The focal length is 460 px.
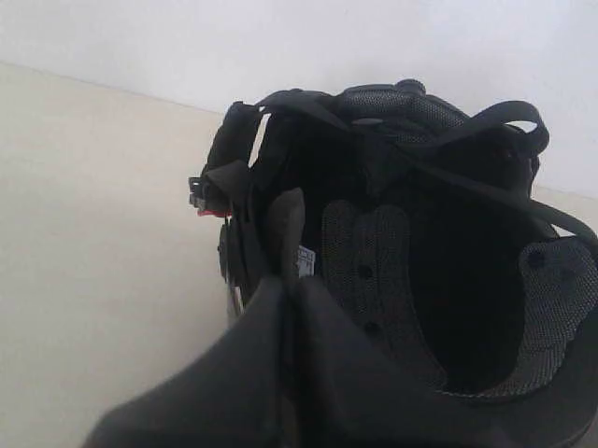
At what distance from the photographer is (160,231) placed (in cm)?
43.2

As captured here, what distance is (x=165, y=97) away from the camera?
0.673 m

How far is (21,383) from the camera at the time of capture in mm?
285

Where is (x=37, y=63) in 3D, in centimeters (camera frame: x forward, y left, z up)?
(65.8, 36.9, 19.8)

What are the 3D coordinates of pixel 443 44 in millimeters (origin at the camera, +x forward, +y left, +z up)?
(612, -192, 211)

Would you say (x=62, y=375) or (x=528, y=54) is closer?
(x=62, y=375)

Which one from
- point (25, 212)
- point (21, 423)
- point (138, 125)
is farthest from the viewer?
point (138, 125)

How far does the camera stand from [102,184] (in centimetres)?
47.6

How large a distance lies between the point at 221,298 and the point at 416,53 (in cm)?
43.1

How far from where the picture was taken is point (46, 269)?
36.5 centimetres

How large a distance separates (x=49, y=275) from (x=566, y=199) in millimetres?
694

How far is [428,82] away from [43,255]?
51.6 centimetres

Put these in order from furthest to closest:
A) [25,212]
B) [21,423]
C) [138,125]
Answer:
[138,125] → [25,212] → [21,423]

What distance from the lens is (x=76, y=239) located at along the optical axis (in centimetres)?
40.0

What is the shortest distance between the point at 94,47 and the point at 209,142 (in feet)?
0.701

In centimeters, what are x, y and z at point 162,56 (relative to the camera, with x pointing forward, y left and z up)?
(63.7, 18.7, 20.3)

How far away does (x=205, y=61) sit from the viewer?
0.638 metres

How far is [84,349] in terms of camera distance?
1.028ft

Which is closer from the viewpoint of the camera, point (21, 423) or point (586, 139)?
point (21, 423)

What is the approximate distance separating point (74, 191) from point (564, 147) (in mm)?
662

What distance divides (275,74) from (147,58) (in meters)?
0.178

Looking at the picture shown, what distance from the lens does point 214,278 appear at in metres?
0.396

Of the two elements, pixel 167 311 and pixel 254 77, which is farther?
pixel 254 77
